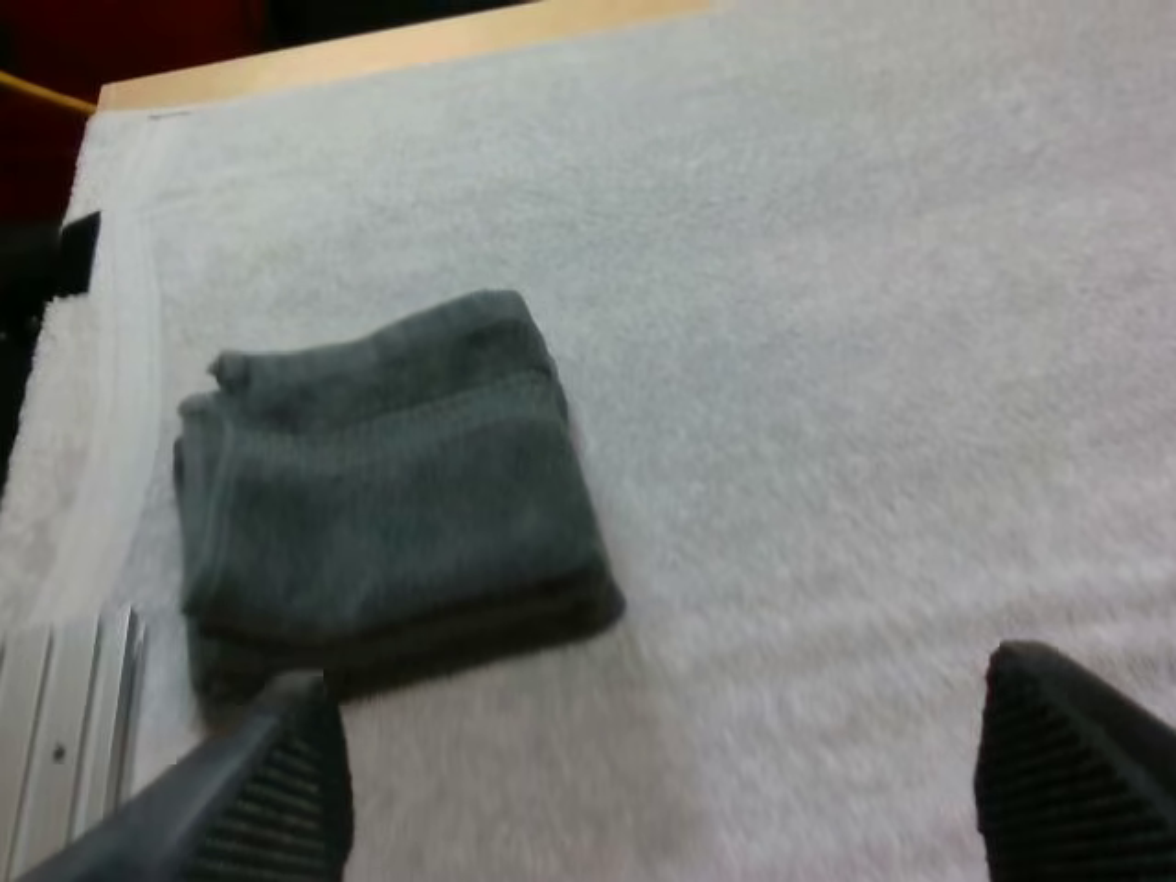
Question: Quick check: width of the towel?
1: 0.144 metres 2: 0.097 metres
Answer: 1

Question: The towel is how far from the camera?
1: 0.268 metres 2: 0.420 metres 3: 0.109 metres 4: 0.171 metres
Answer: 2

